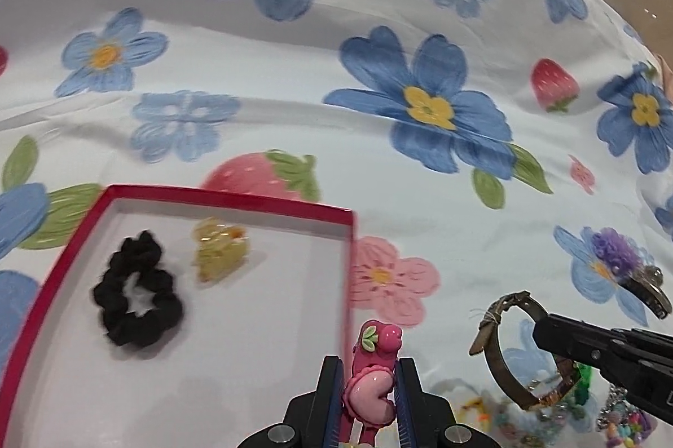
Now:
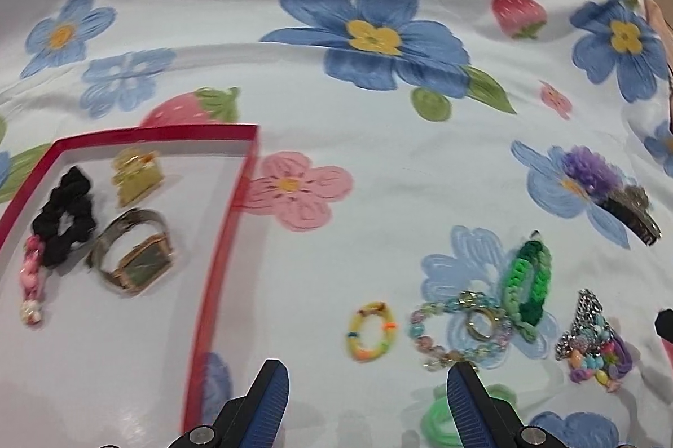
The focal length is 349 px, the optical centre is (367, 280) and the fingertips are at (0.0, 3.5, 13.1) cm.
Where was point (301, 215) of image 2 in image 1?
[399, 311]
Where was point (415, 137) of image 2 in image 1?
[482, 227]
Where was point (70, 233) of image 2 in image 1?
[152, 316]
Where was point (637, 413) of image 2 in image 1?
out of view
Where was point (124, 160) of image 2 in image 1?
[207, 231]
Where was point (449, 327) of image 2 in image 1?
[523, 413]
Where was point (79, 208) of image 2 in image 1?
[156, 282]
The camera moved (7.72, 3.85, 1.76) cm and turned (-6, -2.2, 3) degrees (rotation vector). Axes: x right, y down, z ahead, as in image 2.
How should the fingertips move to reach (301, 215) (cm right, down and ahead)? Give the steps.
Match in image 1: (399, 311)
Lens distortion: small
Corrected for the turn = (399, 311) rotated by (6, 2.2, -3) degrees = (413, 272)
Disparity in x = 413 − 301 = 112 px
Pixels from centre = 413 − 367 = 46 px
Depth = (focal length × move right − pixels from centre × move ahead) ÷ disparity = (349 × 7.72 − 46 × 1.76) ÷ 112 = (2694.28 − 80.96) ÷ 112 = 2613.32 ÷ 112 = 23.3 cm
Right of the camera ≈ -4.5 cm
Down from the camera ≈ -4.5 cm
From the fingertips = (right, down, depth) − fingertips = (-4.5, -4.5, 23.3) − (0.0, 3.5, 13.1) = (-4.5, -8.0, 10.2) cm
Is that point where the fingertips would close? no
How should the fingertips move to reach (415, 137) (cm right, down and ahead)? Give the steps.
Match in image 1: (482, 227)
Lens distortion: small
Corrected for the turn = (482, 227) rotated by (6, 2.2, -3) degrees = (496, 181)
Disparity in x = 496 − 415 = 81 px
Pixels from centre = 496 − 367 = 129 px
Depth = (focal length × move right − pixels from centre × move ahead) ÷ disparity = (349 × 7.72 − 129 × 1.76) ÷ 81 = (2694.28 − 227.04) ÷ 81 = 2467.24 ÷ 81 = 30.5 cm
Right of the camera ≈ 4.5 cm
Down from the camera ≈ -13.4 cm
From the fingertips = (right, down, depth) − fingertips = (4.5, -13.4, 30.5) − (0.0, 3.5, 13.1) = (4.5, -16.9, 17.4) cm
Is that point where the fingertips would close? no
